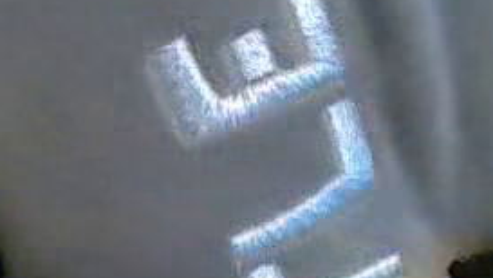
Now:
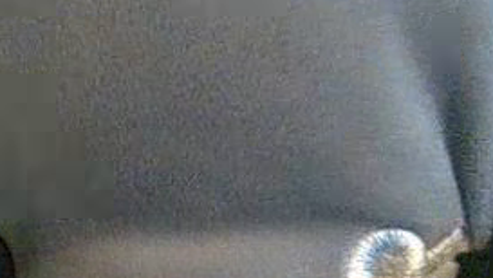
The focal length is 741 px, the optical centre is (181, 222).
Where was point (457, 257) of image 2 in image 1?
moved
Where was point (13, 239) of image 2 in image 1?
moved
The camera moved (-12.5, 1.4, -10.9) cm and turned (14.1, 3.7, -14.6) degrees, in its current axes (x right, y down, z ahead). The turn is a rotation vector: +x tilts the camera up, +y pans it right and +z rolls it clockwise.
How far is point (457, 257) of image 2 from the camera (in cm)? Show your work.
Same point in image 1: it moved, so can't triangulate
Depth ≈ 9.5 cm
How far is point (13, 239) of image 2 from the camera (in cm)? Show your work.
Same point in image 1: it moved, so can't triangulate
Depth ≈ 10.0 cm
